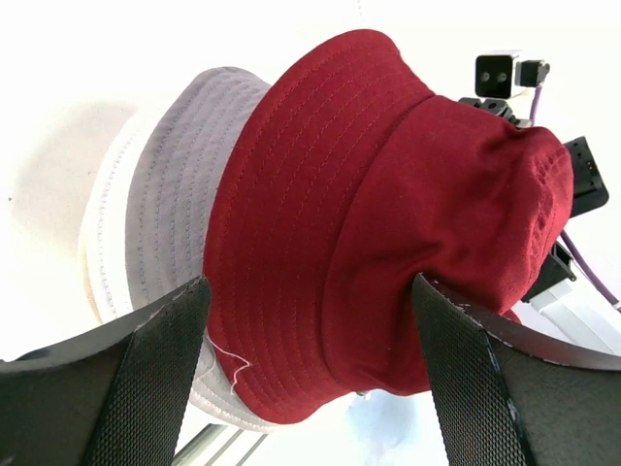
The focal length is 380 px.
Input: Relative to my gripper, is the red hat @ (365, 182) on the left or the right?
Output: right
Input: Along the approach vector, what's the offset from the TCP to the red hat @ (365, 182)? No need to be exact.
Output: 33 mm
